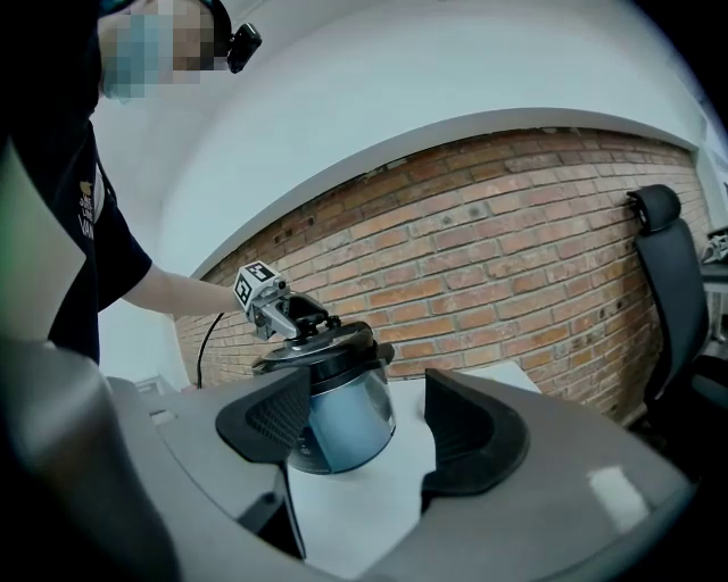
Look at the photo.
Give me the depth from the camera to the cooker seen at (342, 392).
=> 0.221 meters
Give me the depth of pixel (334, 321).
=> 0.358 meters
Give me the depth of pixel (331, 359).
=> 0.229 meters
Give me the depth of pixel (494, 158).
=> 0.390 meters
